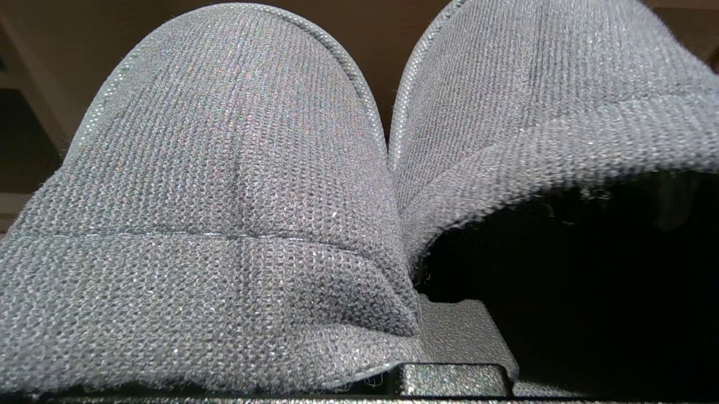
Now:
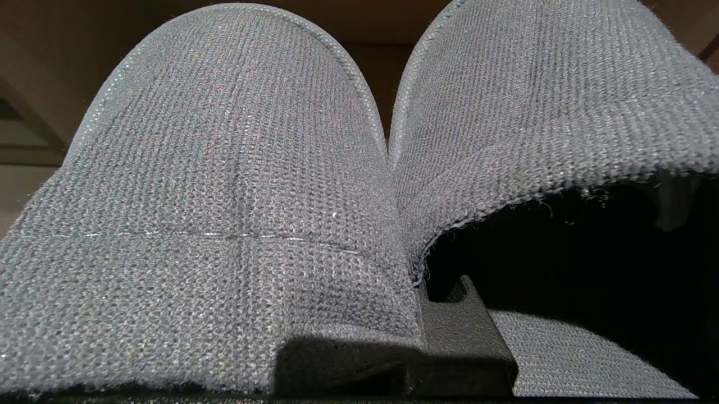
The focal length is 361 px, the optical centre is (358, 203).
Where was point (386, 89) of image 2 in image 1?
hidden
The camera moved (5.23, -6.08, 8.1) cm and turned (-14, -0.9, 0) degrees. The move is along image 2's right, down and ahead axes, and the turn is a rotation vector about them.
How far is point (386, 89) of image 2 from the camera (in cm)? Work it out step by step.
Match in image 1: hidden, so can't triangulate
Depth ≈ 98.8 cm
